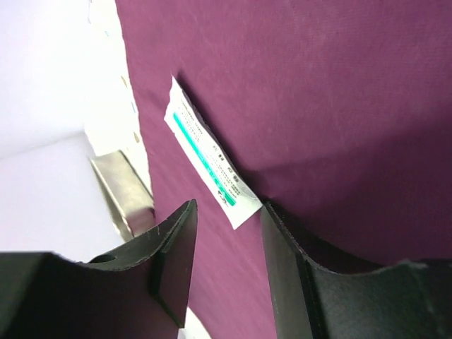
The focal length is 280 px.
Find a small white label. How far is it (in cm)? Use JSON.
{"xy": [237, 200], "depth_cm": 15.7}
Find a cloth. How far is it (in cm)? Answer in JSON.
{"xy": [323, 97], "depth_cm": 8.8}
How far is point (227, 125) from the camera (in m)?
0.140
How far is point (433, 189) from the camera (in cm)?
7.3
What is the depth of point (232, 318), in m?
0.292
